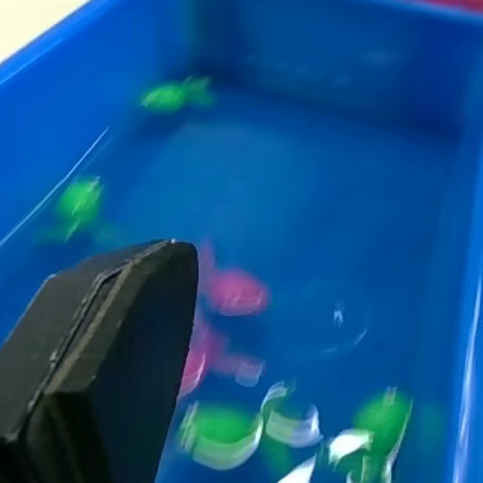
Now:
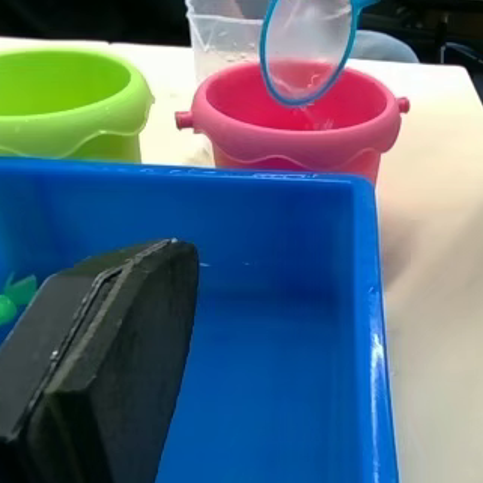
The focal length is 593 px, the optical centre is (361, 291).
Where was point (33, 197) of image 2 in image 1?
out of view
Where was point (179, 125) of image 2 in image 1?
out of view
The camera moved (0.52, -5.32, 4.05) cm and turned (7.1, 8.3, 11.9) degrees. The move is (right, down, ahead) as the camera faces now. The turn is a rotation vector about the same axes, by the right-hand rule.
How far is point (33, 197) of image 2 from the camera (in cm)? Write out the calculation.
Match in image 1: out of view, so can't triangulate
Depth: about 27.8 cm
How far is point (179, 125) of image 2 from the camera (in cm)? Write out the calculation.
Match in image 1: out of view, so can't triangulate
Depth: about 32.0 cm
